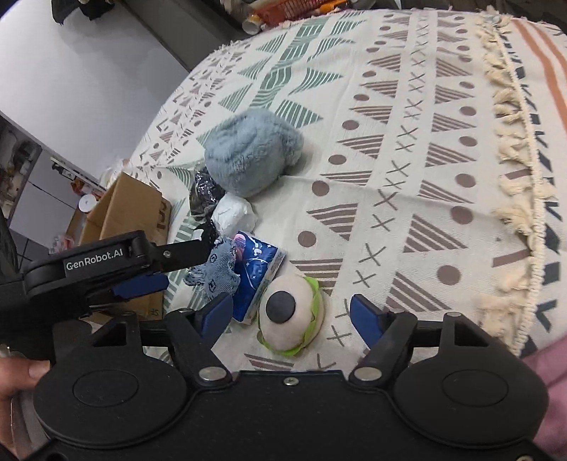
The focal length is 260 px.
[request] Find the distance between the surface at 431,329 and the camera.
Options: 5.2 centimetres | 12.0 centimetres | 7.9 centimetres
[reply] 7.9 centimetres
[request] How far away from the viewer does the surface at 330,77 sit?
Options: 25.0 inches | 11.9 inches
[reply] 11.9 inches
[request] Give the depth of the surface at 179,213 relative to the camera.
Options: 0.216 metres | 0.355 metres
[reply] 0.355 metres
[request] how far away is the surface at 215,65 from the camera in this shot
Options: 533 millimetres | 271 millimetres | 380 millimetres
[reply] 533 millimetres
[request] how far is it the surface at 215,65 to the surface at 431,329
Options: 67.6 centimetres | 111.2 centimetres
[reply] 67.6 centimetres
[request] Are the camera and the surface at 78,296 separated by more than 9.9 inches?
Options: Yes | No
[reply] No
